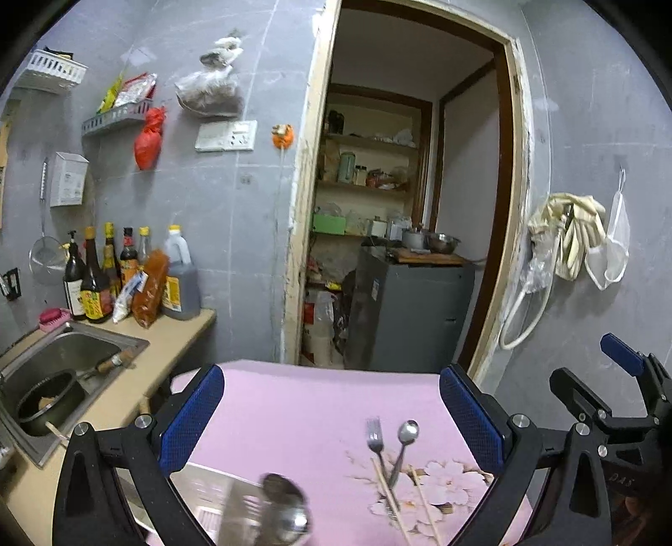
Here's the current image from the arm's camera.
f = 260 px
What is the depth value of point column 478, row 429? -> Around 70 millimeters.
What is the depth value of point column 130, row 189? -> Around 587 millimeters.
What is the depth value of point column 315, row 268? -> Around 1983 millimeters.
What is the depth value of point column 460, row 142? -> Around 1286 millimeters.
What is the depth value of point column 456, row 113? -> Around 1273 millimeters.
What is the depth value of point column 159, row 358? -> Around 451 millimeters.
